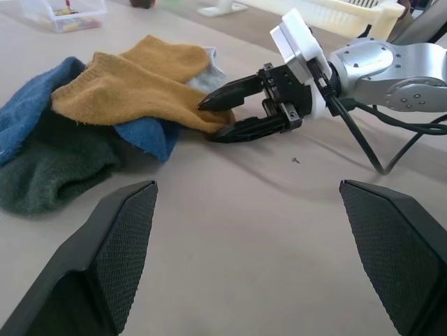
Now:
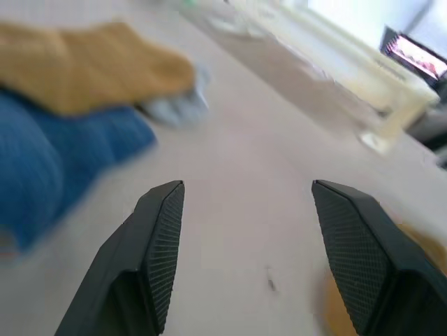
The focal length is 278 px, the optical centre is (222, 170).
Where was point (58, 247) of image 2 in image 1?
[176, 161]
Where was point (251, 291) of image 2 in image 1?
[284, 164]
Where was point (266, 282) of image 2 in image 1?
[292, 159]
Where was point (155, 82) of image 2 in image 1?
[185, 68]
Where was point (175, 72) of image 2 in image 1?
[195, 57]
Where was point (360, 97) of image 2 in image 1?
[337, 32]
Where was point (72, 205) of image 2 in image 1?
[174, 141]
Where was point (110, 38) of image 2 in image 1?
[147, 48]
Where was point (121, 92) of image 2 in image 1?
[169, 79]
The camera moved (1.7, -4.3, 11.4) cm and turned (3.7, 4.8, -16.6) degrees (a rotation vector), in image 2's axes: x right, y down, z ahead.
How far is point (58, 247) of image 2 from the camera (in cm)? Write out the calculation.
Match in image 1: (176, 161)
Lens distortion: small
Corrected for the turn = (176, 161) rotated by (-3.7, -4.8, 16.6) degrees = (154, 162)
Disparity in x = 154 - 58 = 96 px
Pixels from centre = 154 - 222 = -68 px
Depth = (focal length × move right - pixels from centre × move ahead) / disparity = (278 × 1.7 - (-68) × 11.4) / 96 = (472.6 - (-775.2)) / 96 = 1247.8 / 96 = 13.0 cm
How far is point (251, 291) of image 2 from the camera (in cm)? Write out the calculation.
Match in image 1: (284, 164)
Lens distortion: small
Corrected for the turn = (284, 164) rotated by (-3.7, -4.8, 16.6) degrees = (257, 196)
Disparity in y = 196 - 291 = -95 px
Pixels from centre = 196 - 170 = 26 px
Depth = (focal length × move down - pixels from centre × move ahead) / disparity = (278 × (-4.3) - 26 × 11.4) / (-95) = (-1195.4 - 296.4) / (-95) = -1491.8 / (-95) = 15.7 cm
